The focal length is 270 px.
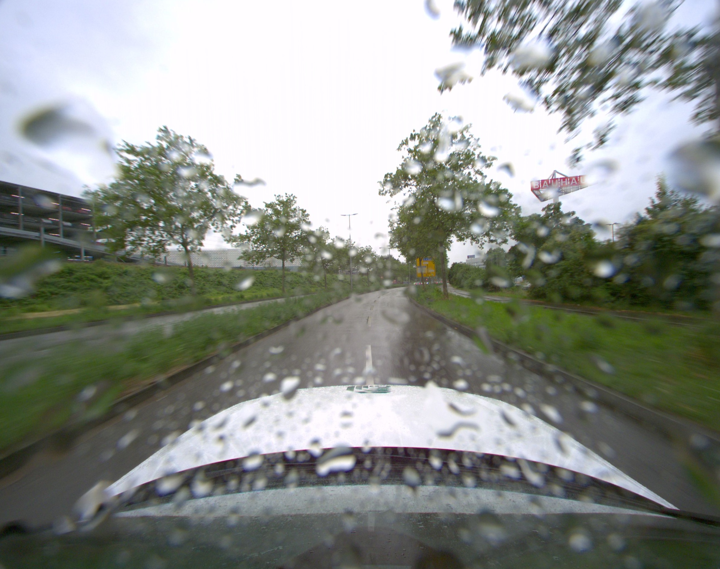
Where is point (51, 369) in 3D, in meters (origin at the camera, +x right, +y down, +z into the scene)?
(-4.08, 1.11, 3.51)

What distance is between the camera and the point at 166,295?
3752 cm

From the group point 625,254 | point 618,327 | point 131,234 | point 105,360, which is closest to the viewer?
point 105,360

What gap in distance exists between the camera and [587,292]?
13650 millimetres

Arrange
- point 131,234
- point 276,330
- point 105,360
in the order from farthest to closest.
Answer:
point 131,234
point 276,330
point 105,360

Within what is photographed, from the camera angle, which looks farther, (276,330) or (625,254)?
(625,254)

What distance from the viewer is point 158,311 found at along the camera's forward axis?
46.8ft

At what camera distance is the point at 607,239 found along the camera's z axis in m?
12.8

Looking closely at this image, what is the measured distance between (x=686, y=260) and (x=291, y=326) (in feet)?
46.8

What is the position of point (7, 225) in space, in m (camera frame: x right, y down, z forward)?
(-66.72, -10.54, 50.20)

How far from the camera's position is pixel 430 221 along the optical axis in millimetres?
17230

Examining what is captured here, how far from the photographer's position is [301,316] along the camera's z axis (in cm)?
1192

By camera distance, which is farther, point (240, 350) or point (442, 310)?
point (442, 310)

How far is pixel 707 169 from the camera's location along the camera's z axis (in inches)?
146

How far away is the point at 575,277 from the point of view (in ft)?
49.5

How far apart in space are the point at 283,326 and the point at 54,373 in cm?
597

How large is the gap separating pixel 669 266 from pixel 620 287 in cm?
268

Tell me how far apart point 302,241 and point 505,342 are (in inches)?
1218

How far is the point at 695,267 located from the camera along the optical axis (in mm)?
9309

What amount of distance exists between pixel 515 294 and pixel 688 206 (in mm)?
11959

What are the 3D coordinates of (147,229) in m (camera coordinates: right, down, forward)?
(-13.68, -3.33, 16.92)

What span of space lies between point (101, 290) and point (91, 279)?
2.04m
